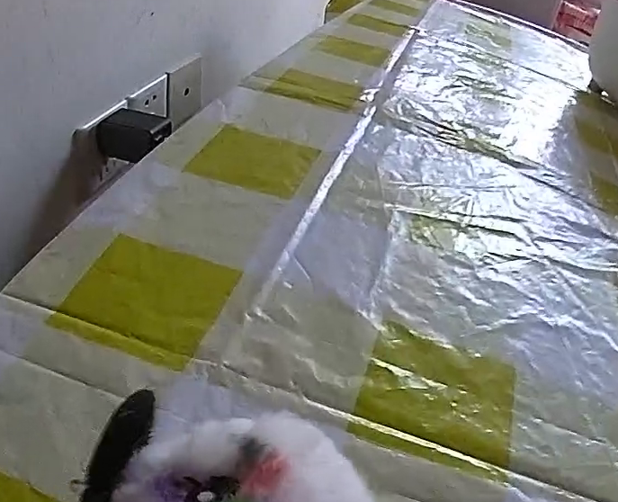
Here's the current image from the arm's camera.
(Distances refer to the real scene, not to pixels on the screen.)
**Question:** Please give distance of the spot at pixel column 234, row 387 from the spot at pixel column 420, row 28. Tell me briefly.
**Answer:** About 50.6cm.

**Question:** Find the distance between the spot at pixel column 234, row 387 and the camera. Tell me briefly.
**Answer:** Roughly 17.3cm.

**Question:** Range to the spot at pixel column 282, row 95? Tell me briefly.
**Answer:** About 35.4cm from the camera.

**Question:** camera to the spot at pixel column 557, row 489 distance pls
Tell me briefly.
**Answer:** Roughly 16.1cm.

